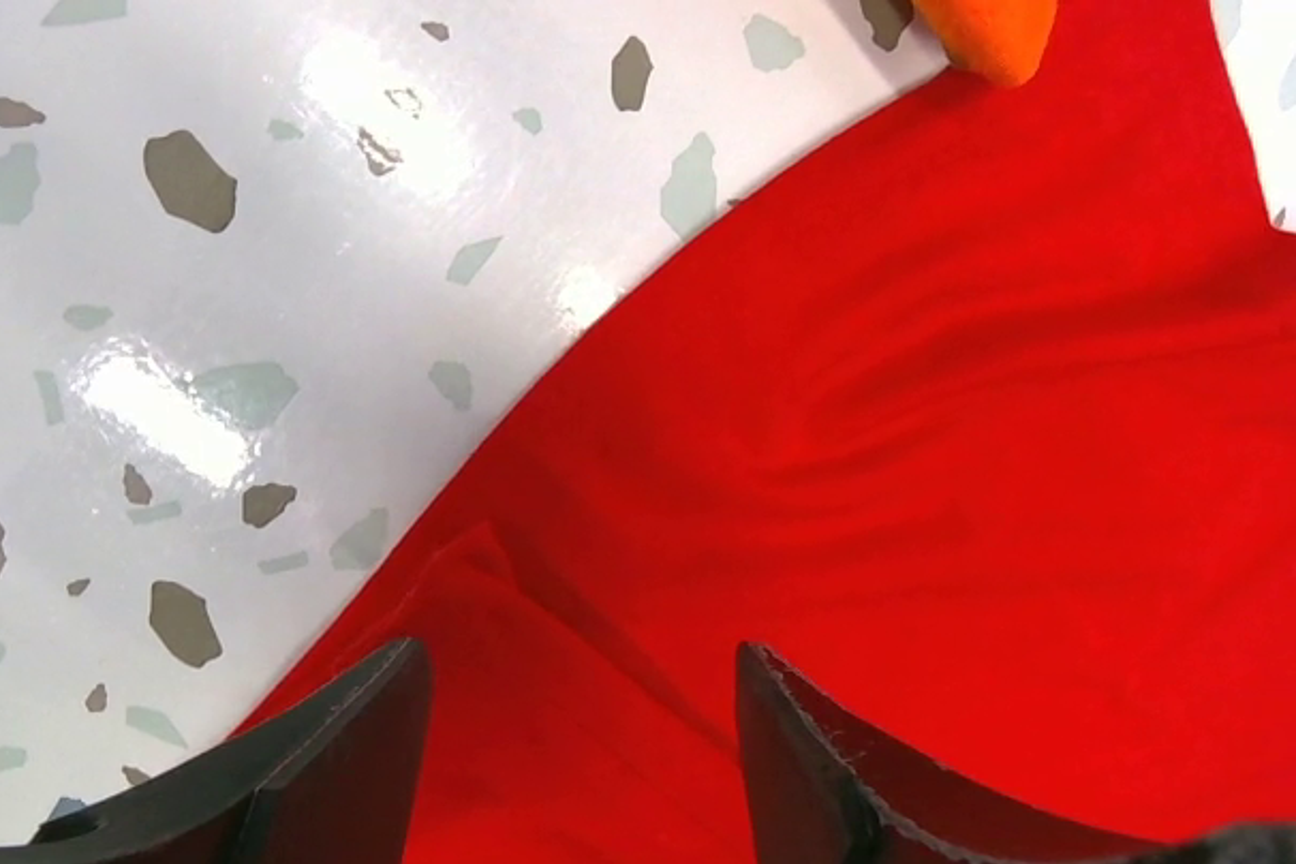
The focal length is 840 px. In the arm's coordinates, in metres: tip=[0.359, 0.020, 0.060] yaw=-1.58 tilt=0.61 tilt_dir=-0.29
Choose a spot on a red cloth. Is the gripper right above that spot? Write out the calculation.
Red cloth: pixel (942, 428)
Spot straight below the gripper: (547, 572)
Offset right in the image: about 0.098 m
Offset up in the image: about 0.031 m
Image right, in the arm's axes = (cos(yaw), sin(yaw)) = (cos(-1.58), sin(-1.58)) = (-0.009, -1.000)
Image up, in the arm's axes = (-sin(yaw), cos(yaw)) = (1.000, -0.009)
Move = offset right * image right + offset up * image up = 0.098 * (-0.009, -1.000) + 0.031 * (1.000, -0.009) = (0.030, -0.098) m
Target = tip + move = (0.359, 0.020) + (0.030, -0.098) = (0.389, -0.078) m
Length of the move = sqrt(0.030^2 + (-0.098)^2) = 0.102 m
Lined up (within 0.02 m)? 0.102 >= 0.02, so no
